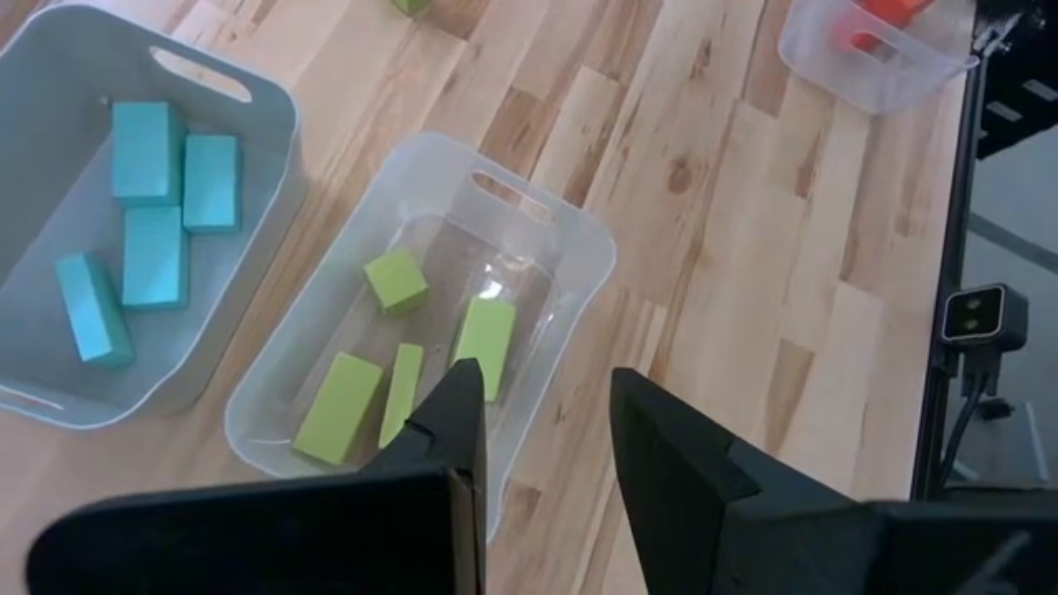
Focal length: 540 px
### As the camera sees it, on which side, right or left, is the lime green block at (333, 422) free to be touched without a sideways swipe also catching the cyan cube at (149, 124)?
right

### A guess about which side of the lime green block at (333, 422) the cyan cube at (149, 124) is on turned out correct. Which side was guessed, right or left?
left

